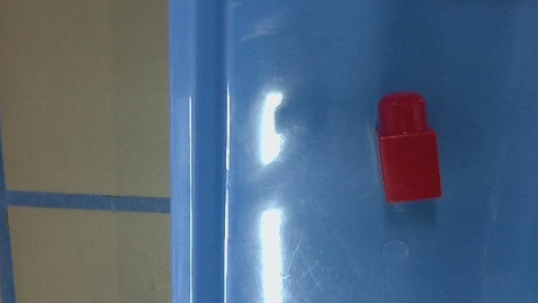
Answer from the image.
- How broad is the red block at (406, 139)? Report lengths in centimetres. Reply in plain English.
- The real width of the red block at (406, 139) is roughly 3.0 centimetres.
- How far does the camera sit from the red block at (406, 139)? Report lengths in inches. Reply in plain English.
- The range from the camera to the red block at (406, 139) is 10.7 inches.
